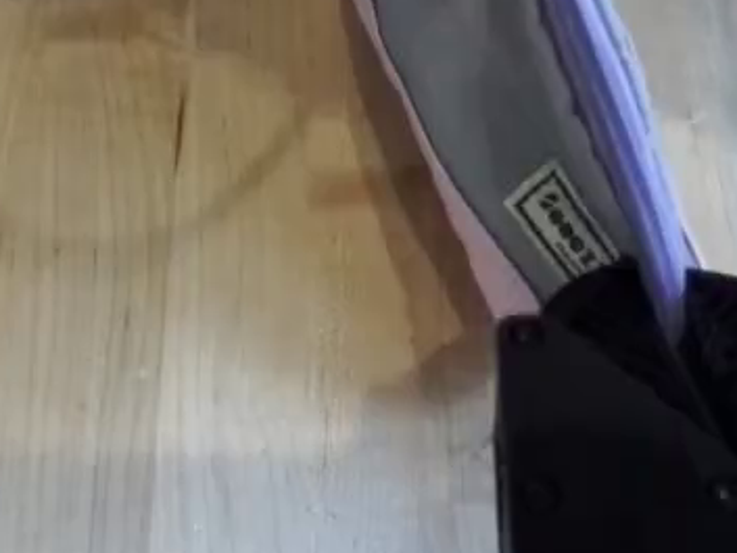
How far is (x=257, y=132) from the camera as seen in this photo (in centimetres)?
28.7

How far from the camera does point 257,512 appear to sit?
9.71 inches

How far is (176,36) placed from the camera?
0.966ft

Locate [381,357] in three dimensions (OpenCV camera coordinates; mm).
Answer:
(5, 28, 267)

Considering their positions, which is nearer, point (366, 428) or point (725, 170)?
point (366, 428)

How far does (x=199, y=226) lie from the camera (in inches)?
10.73

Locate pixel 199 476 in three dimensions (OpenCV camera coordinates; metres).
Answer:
(-0.051, 0.062, 0.248)

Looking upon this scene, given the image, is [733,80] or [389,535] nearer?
[389,535]

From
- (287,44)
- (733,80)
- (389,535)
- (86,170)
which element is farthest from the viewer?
(733,80)

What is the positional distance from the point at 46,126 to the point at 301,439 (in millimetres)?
137

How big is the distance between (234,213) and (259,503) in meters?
0.098

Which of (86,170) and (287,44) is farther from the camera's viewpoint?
(287,44)

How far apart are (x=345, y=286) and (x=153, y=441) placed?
7.8 cm

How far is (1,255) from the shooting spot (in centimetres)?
26.1

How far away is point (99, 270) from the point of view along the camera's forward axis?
0.263 m

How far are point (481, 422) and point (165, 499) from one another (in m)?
0.103

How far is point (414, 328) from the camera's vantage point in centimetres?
27.2

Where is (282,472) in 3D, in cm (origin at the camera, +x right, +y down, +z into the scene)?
(-2.6, 6.2, 25.1)

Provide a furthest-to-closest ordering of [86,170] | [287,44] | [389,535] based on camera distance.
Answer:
1. [287,44]
2. [86,170]
3. [389,535]

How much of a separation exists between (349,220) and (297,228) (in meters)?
0.019

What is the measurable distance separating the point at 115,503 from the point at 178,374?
41 mm

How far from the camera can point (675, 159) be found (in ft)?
1.027

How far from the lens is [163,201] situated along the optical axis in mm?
274
